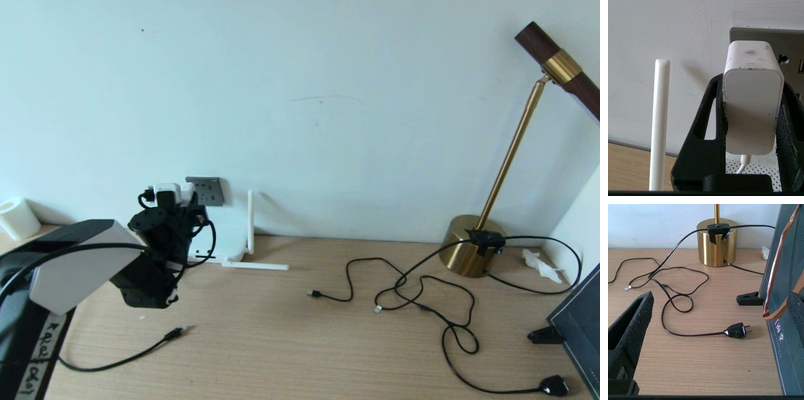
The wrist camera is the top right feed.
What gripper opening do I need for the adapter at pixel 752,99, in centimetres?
2.9
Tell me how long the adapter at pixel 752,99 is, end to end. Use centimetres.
7.1
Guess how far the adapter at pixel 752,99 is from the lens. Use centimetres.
10.0
